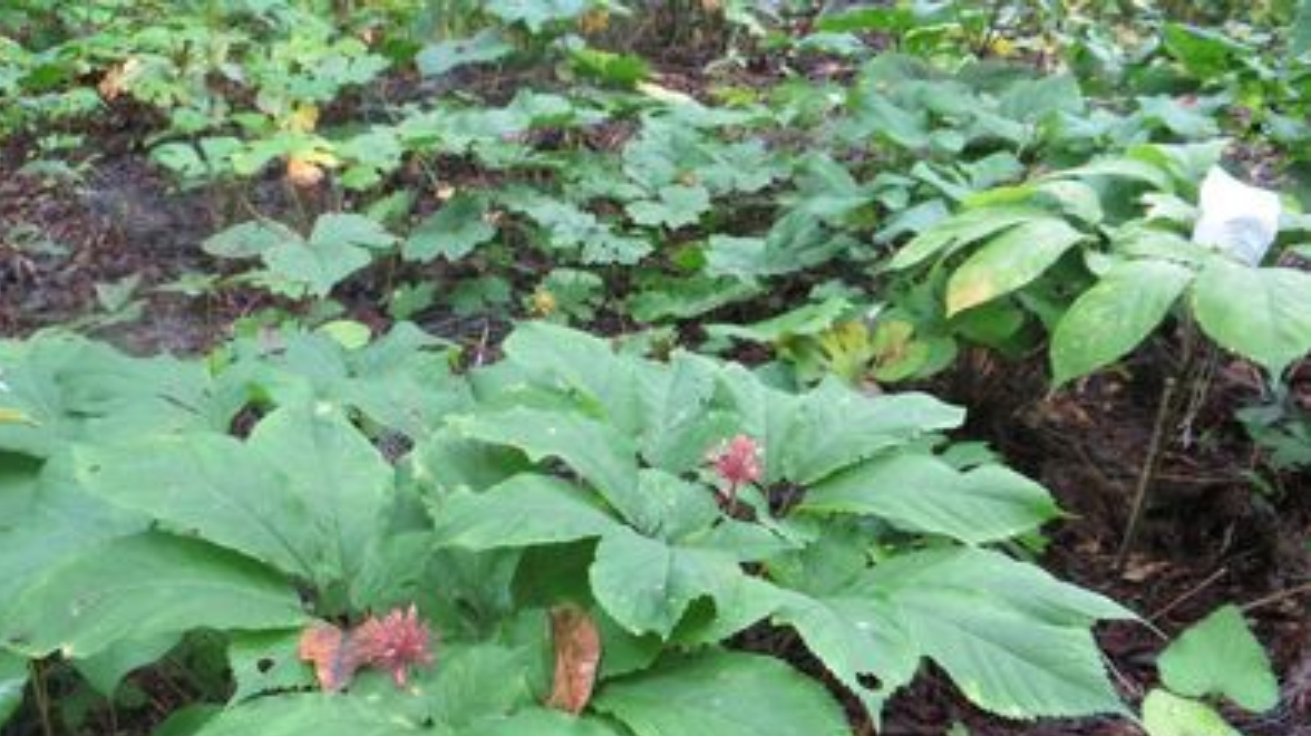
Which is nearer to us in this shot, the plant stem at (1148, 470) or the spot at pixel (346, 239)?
The plant stem at (1148, 470) is closer.

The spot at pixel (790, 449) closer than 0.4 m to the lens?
No.

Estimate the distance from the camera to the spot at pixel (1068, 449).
1.272 m, roughly.

